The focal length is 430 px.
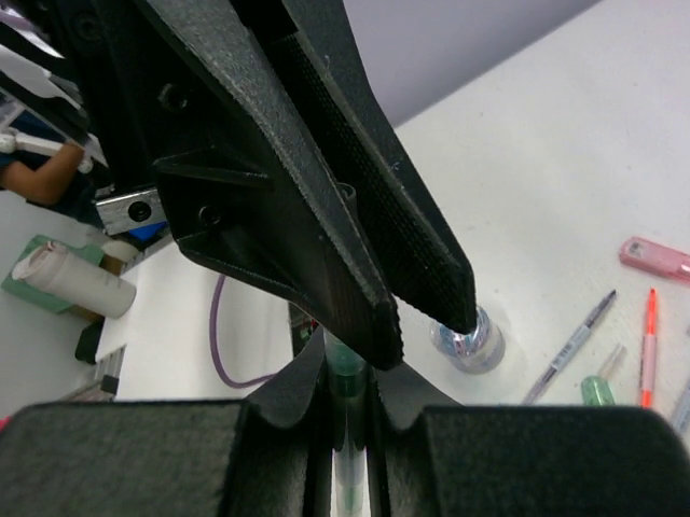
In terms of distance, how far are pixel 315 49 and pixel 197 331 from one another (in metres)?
0.681

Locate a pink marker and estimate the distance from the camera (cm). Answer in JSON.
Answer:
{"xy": [656, 254], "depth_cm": 37.3}

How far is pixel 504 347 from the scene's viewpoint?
1.359ft

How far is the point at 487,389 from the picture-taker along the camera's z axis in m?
0.406

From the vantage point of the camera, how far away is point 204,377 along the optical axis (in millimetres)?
628

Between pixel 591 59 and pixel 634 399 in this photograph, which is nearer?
pixel 634 399

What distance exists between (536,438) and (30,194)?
163.8 centimetres

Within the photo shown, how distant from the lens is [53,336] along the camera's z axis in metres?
2.109

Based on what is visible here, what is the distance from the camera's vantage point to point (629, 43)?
0.520 meters

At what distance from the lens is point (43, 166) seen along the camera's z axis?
127.0 cm

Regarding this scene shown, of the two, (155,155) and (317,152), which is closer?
(317,152)

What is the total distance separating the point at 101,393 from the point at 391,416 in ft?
2.677

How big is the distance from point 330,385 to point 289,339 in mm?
496

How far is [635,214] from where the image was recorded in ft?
1.352

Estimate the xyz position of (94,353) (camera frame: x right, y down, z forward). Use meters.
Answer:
(-1.300, 0.446, 2.105)

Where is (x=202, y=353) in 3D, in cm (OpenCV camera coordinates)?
(-23.5, 13.8, 65.7)

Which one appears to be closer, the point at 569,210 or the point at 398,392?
the point at 398,392

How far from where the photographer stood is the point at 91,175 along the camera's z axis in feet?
4.484
